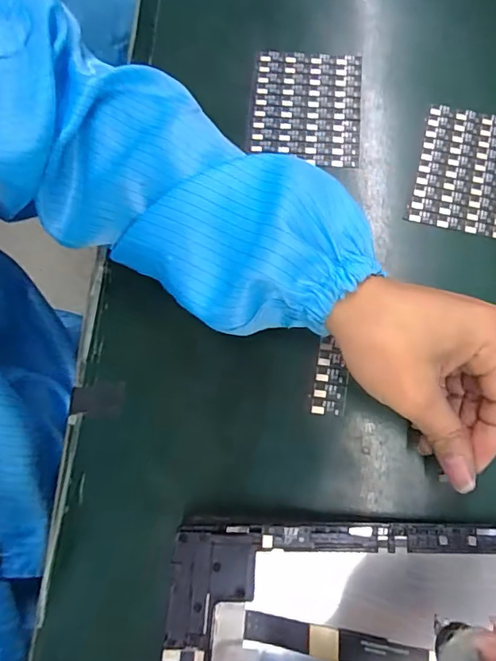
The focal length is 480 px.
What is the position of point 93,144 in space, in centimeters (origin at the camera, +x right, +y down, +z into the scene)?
(-7.8, -10.5, 28.4)

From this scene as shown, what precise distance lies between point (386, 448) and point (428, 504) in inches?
1.65

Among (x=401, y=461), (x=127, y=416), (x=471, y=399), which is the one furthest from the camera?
(x=127, y=416)

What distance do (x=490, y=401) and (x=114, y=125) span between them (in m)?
0.25

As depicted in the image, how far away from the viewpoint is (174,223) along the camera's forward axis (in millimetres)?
254

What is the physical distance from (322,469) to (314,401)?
0.136 ft

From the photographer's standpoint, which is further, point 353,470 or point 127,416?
point 127,416

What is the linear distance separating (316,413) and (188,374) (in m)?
0.09

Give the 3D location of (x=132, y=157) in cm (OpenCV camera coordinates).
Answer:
(-5.5, -9.5, 27.1)

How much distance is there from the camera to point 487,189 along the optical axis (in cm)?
30.6

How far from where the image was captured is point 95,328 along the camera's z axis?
1.124 feet

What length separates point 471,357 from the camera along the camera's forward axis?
20.8cm

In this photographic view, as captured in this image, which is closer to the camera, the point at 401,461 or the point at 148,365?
the point at 401,461

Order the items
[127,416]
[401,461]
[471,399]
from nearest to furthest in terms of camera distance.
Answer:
[471,399], [401,461], [127,416]

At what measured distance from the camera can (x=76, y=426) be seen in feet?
1.09

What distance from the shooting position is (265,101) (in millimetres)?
355

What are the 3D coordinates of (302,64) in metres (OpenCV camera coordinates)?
(0.048, -0.207, 0.355)

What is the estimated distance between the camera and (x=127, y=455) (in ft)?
1.05

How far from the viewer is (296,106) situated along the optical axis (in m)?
0.35

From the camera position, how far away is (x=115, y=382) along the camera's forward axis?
0.33m

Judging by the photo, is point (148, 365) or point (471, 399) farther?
point (148, 365)

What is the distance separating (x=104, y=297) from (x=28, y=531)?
149 millimetres

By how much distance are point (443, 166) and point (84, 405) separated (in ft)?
0.95
